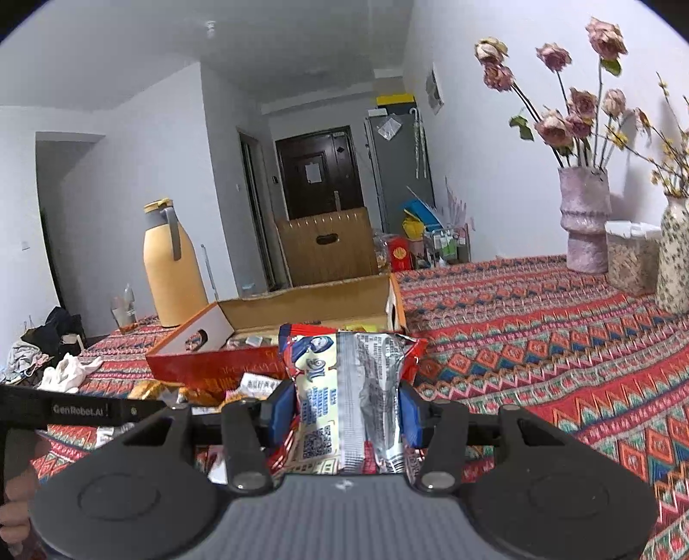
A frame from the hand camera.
depth of the spot at <360, 356>
(A) 127 millimeters
(B) 60 millimeters
(A)
depth of the spot at <597, 442>
(A) 46 millimeters
(B) 185 millimeters
(C) 92 millimeters
(D) 23 millimeters
(B)
depth of the spot at <331, 205>
(A) 1798 millimeters
(B) 4804 millimeters
(C) 1100 millimeters
(D) 2939 millimeters
(B)
depth of the spot at <131, 318>
(A) 232 millimeters
(B) 414 millimeters
(C) 738 millimeters
(D) 130 millimeters
(C)
depth of the spot at <455, 147>
(A) 1014 millimeters
(B) 552 millimeters
(C) 1860 millimeters
(C)
depth of the spot at <194, 388>
(A) 329 millimeters
(B) 3494 millimeters
(C) 723 millimeters
(D) 1589 millimeters
(A)
